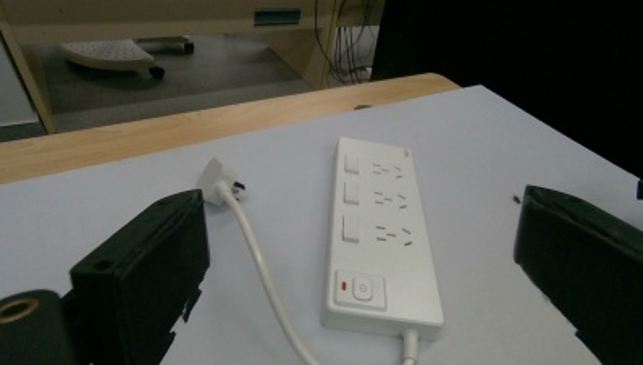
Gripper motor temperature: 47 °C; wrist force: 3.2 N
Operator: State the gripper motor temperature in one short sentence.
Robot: The gripper motor temperature is 47 °C.
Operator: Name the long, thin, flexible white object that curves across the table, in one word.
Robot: Cable
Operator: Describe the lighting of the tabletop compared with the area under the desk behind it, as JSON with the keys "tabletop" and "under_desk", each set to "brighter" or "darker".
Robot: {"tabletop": "brighter", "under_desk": "darker"}
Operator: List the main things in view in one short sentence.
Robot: A white power strip with its cable and plug lies on a pale tabletop between black gripper fingers, with a wooden desk and loose cables behind.
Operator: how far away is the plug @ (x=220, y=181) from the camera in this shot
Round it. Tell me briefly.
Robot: Roughly 30 cm from the viewpoint.
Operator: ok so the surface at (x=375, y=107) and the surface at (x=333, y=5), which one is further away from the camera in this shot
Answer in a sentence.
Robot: It's the surface at (x=333, y=5).
